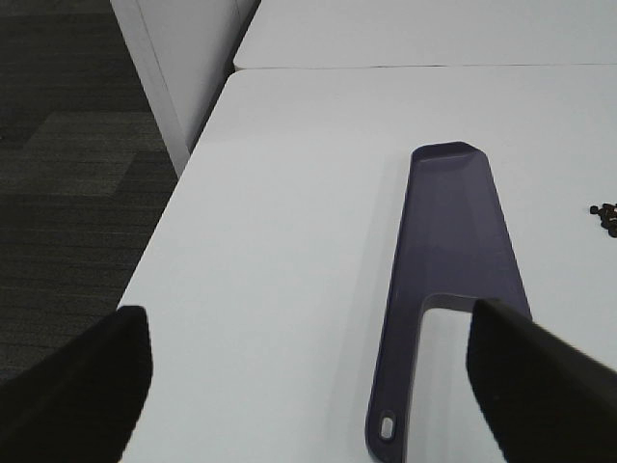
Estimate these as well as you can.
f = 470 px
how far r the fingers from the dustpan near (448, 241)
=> My estimate: 372 millimetres.
